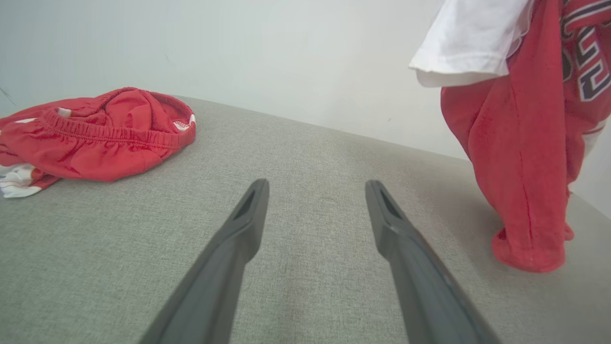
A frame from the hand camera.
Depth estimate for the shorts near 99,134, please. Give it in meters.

0.24 m from the camera.

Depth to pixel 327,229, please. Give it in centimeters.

The depth is 24 cm.

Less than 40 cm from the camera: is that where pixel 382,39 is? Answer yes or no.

No

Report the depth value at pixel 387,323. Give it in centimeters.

Roughly 18 cm.

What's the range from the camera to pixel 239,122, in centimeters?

The camera is 41 cm from pixel 239,122.

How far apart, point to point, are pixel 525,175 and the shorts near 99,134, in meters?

The distance is about 0.40 m.

